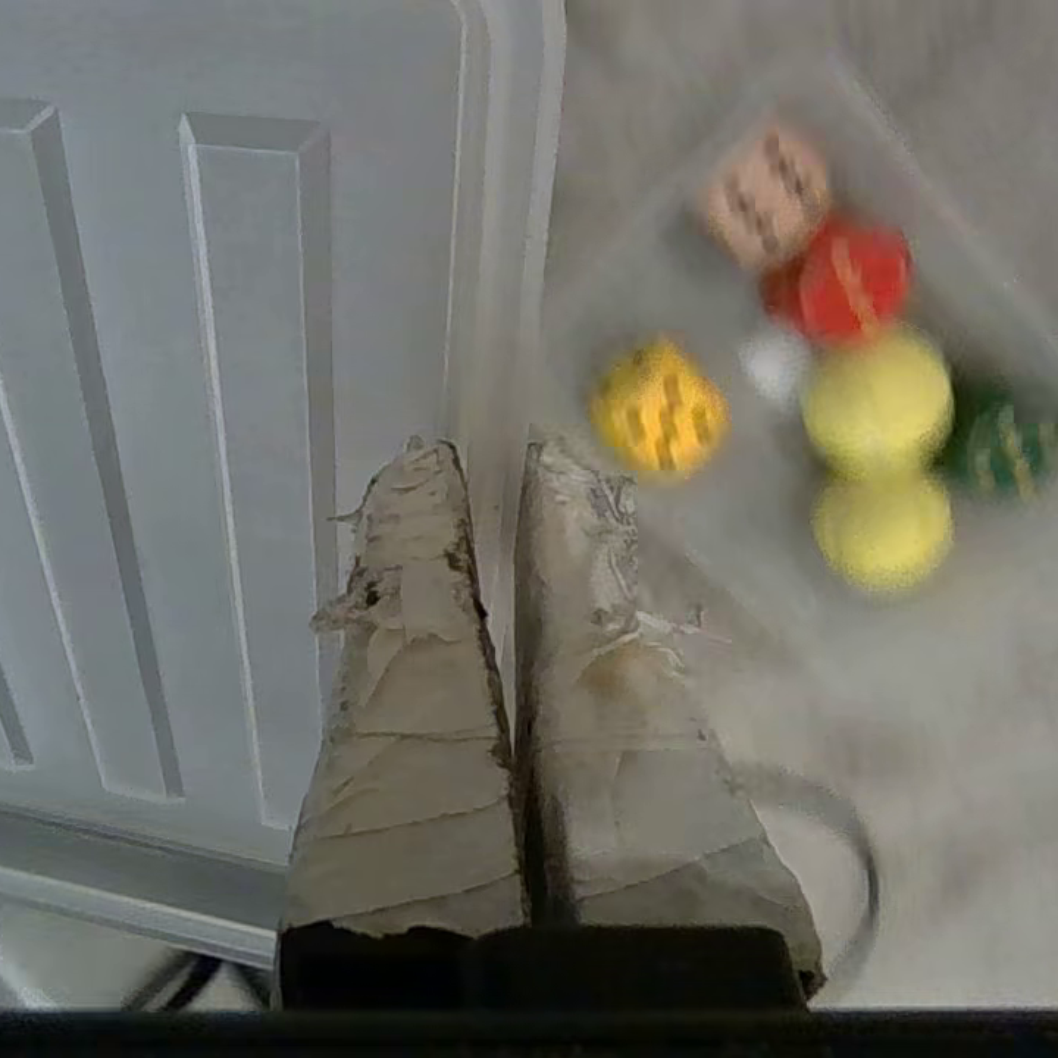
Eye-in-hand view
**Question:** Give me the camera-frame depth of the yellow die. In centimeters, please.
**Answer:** 43.5

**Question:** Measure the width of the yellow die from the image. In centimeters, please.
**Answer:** 6.1

